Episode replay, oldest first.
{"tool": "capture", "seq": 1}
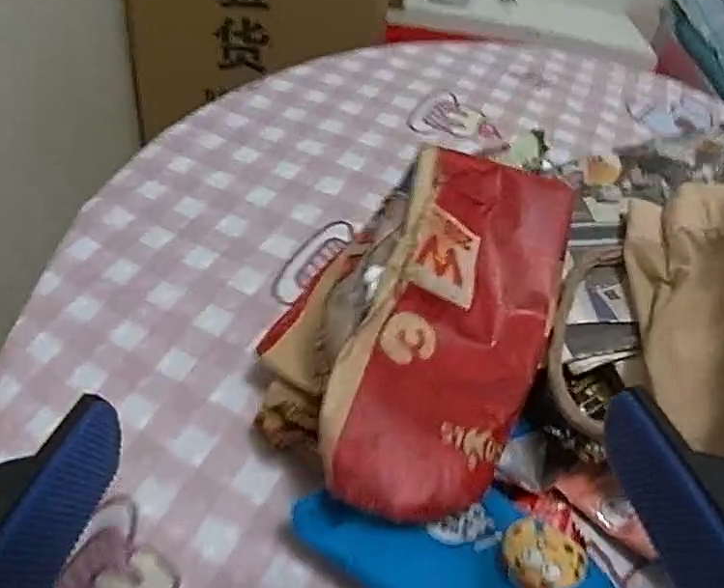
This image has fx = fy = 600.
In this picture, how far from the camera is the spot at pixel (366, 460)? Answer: 14.7 cm
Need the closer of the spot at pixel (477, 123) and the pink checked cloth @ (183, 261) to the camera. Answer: the pink checked cloth @ (183, 261)
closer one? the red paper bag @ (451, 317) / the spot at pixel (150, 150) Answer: the red paper bag @ (451, 317)
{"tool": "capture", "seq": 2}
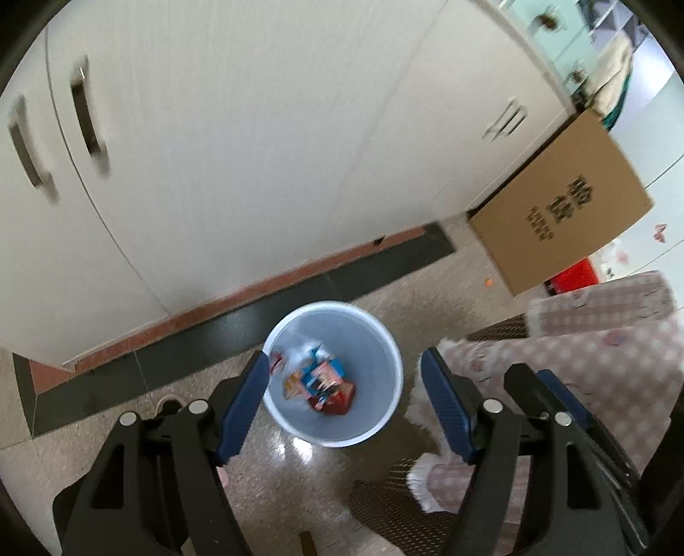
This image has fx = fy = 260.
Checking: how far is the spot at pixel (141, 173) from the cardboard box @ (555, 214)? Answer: 121.8 cm
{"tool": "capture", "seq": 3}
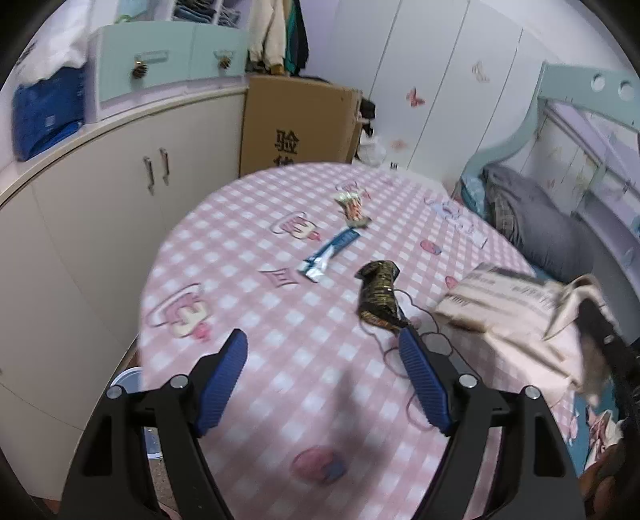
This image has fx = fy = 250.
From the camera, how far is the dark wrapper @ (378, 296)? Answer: 19.9 cm
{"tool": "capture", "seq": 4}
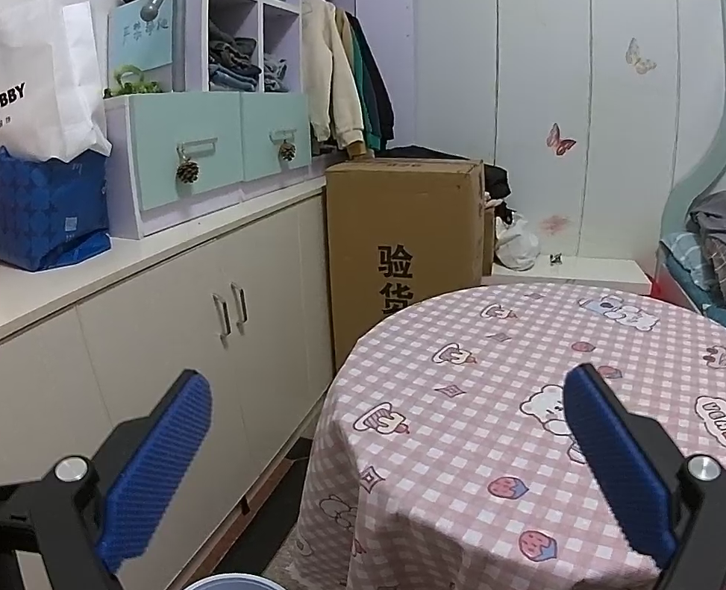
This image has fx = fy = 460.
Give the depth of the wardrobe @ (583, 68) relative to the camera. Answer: 155.2 cm
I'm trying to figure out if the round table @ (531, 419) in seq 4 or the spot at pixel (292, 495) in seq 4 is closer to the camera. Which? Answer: the round table @ (531, 419) in seq 4
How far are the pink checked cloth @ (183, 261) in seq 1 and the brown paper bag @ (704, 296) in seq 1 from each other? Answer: 20.2 cm
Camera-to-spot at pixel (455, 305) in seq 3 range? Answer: 14.2 cm
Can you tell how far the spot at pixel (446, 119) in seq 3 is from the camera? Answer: 123.4 cm
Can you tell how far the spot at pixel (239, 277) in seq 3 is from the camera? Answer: 20.4 cm
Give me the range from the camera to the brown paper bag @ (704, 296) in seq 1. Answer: 17.4 cm
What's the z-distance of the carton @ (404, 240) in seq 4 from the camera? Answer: 133.4 cm
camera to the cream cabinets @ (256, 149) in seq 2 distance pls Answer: 26.6 cm
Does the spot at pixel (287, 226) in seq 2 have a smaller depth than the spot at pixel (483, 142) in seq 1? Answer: no
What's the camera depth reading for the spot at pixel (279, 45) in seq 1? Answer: 95.6 cm
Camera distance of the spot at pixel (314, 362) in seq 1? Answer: 18.4 cm
